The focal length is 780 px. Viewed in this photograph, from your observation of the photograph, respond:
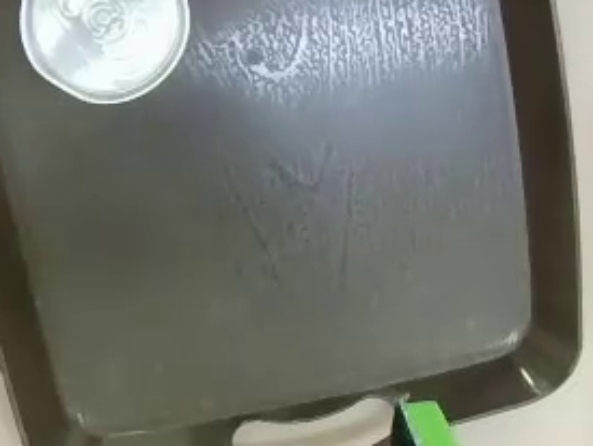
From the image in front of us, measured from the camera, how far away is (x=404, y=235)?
0.384 metres

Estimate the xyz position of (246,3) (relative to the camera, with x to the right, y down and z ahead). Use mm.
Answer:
(-21, -100, 345)

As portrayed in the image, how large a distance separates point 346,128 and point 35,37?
17.7 centimetres

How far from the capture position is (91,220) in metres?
0.358

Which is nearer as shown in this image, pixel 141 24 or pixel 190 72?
pixel 141 24

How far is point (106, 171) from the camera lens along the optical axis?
1.159 ft

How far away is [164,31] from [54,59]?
0.035 meters

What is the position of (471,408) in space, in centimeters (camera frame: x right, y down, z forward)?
(9.3, 9.5, 39.3)

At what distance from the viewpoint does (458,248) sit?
39.1 cm

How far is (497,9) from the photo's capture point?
1.197 feet

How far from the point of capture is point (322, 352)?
15.45 inches

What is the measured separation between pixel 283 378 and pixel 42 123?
175mm

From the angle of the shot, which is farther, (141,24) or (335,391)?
(335,391)

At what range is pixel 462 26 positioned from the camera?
364mm

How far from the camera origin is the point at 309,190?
1.216 feet

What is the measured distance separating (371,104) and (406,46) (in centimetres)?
3.2

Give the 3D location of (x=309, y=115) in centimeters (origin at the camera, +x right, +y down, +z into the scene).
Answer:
(0.7, -5.0, 36.2)

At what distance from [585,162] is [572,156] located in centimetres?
3.6

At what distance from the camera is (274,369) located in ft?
1.282

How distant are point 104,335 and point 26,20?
0.633 feet

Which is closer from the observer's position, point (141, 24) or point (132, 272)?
point (141, 24)
